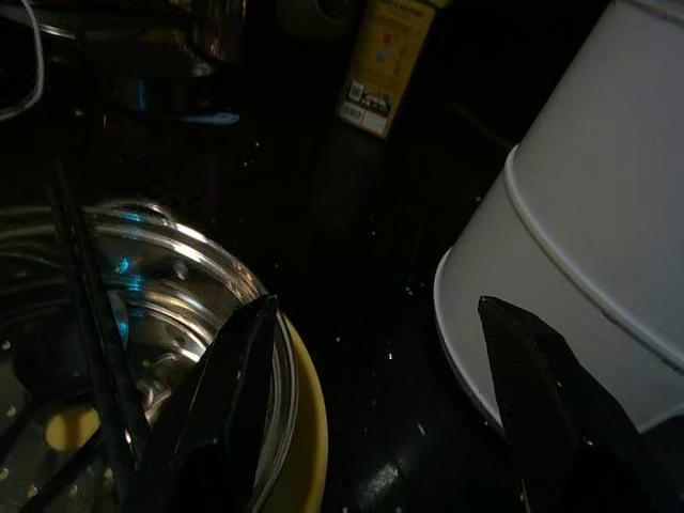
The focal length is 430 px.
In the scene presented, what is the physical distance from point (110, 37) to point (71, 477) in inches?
15.82

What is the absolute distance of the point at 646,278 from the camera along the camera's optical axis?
7.00 inches

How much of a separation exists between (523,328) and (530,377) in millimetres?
12

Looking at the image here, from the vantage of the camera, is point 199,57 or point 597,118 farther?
point 199,57

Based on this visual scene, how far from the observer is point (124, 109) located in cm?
39.1

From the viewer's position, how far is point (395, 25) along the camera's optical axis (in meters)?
0.426

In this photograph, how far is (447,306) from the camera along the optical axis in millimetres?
295

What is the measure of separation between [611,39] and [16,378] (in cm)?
29.9

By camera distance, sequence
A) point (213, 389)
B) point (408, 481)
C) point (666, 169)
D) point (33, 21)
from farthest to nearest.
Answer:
1. point (33, 21)
2. point (408, 481)
3. point (666, 169)
4. point (213, 389)

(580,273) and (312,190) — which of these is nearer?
(580,273)

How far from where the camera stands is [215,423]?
6.7 centimetres

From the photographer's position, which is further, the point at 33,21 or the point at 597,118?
the point at 33,21

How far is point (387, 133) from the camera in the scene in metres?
0.490

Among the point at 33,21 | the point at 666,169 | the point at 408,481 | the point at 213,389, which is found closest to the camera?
the point at 213,389

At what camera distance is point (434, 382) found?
269mm

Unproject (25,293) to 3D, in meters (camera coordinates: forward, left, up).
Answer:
(0.196, 0.144, -0.020)

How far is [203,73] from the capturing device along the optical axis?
1.342 feet

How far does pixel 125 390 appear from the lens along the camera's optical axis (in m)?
0.137

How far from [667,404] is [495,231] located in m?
0.114

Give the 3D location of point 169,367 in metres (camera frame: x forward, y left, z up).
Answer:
(0.210, 0.084, -0.057)

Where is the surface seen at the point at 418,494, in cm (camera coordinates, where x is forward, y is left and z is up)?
(21.5, -3.7, -12.2)

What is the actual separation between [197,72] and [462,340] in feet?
1.104

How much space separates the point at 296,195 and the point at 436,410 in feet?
0.694
